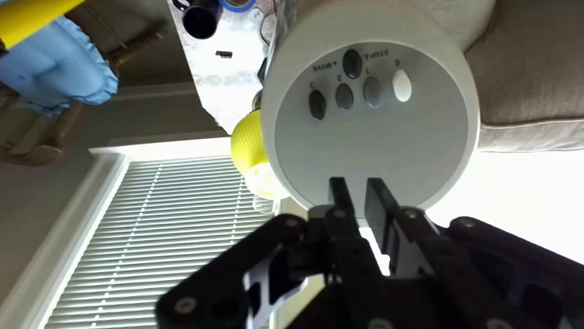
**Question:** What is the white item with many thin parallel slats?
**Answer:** Window blinds

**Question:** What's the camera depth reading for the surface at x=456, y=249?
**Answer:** It's roughly 9.9 cm from the lens.

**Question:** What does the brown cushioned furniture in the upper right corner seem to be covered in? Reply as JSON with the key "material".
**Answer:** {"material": "fabric"}

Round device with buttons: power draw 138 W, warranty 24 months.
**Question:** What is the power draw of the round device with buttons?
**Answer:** The round device with buttons draws 138 W.

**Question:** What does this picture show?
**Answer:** A black gripper is in front of a white round appliance with a grey button panel, in a room with a window, a brown cushioned seat and a cluttered table.

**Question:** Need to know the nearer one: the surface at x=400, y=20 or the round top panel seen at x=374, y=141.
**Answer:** The nearer one is the surface at x=400, y=20.

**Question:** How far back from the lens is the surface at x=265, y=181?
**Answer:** It's 66.0 cm away.

